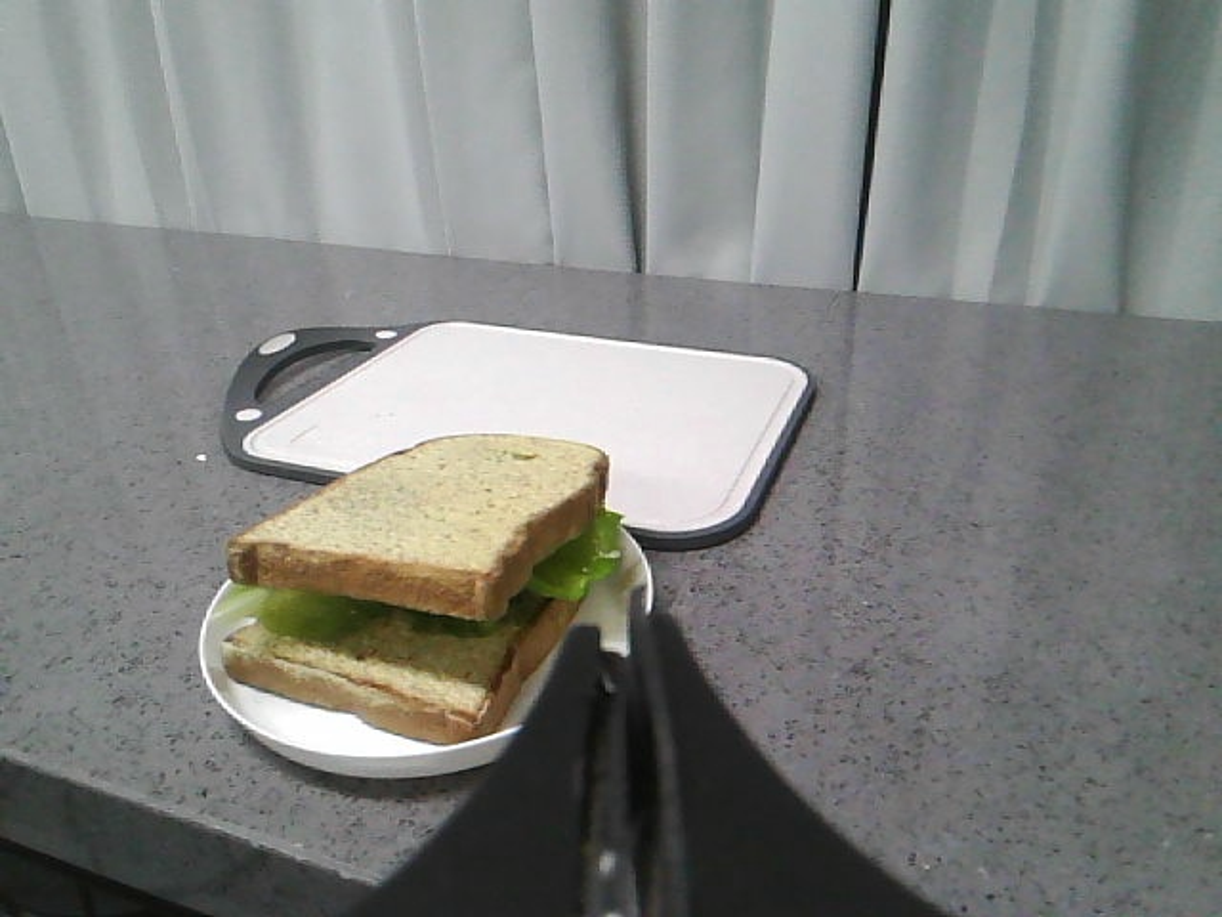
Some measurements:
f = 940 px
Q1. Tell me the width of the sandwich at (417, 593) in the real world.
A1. It measures about 5.2 inches.

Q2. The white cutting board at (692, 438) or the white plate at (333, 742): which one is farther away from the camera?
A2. The white cutting board, I'd say.

